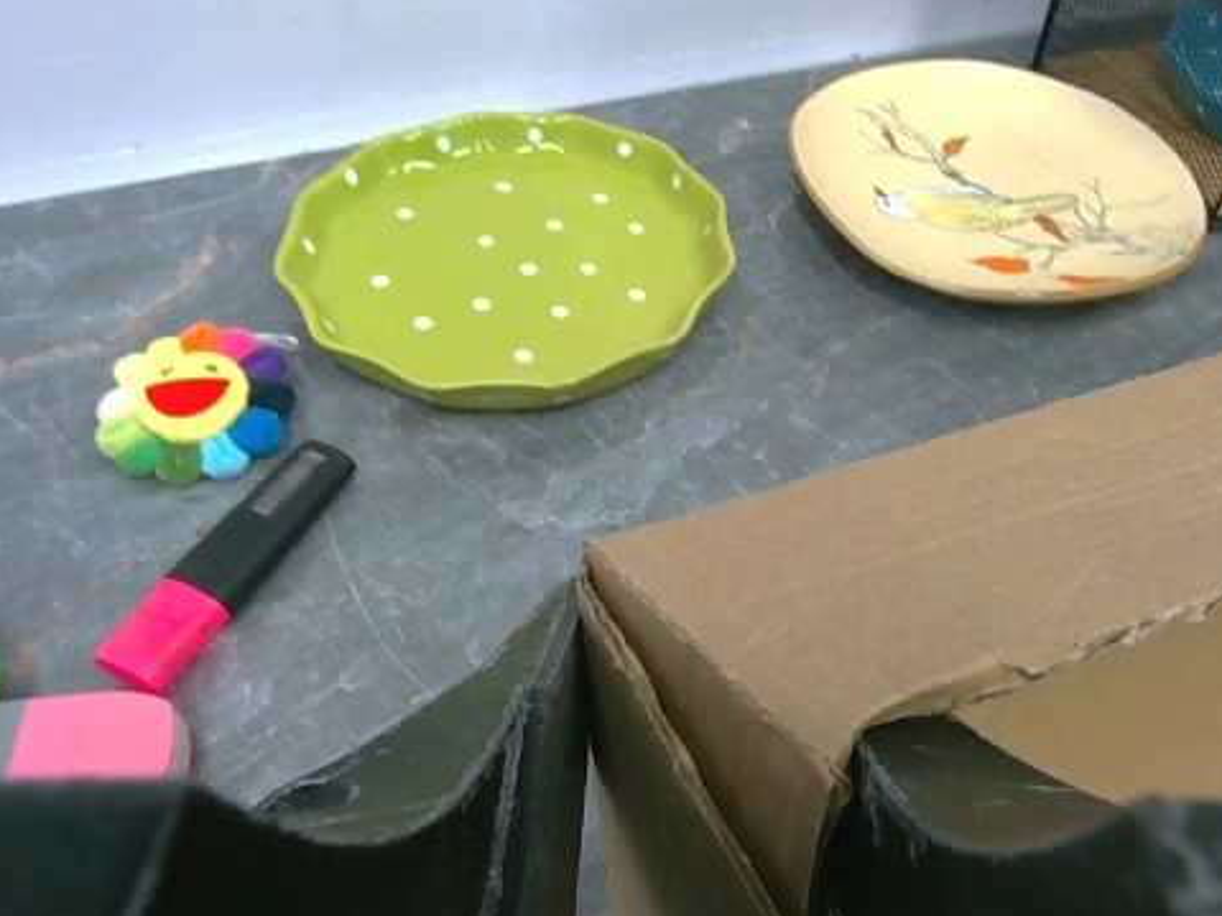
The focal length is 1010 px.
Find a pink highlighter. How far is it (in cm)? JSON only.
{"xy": [235, 557], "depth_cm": 33.1}
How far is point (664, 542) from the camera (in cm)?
12.4
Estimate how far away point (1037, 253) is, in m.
0.467
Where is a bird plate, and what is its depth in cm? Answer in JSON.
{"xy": [983, 179], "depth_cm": 50.5}
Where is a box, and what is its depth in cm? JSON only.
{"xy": [1210, 580], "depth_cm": 10.8}
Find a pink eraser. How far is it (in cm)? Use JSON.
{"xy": [82, 733], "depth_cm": 28.3}
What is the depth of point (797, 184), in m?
0.509
